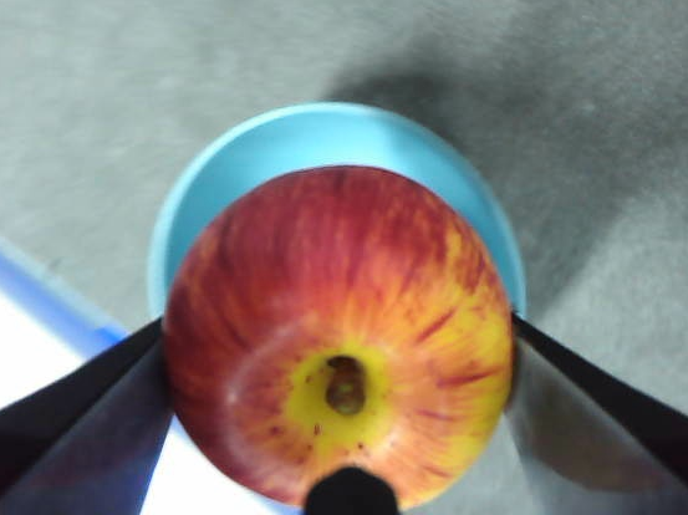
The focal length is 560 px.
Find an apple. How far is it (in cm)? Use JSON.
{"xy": [337, 325], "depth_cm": 9.4}
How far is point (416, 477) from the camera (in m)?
0.101
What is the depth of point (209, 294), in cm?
9.7
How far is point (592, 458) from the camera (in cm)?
9.0
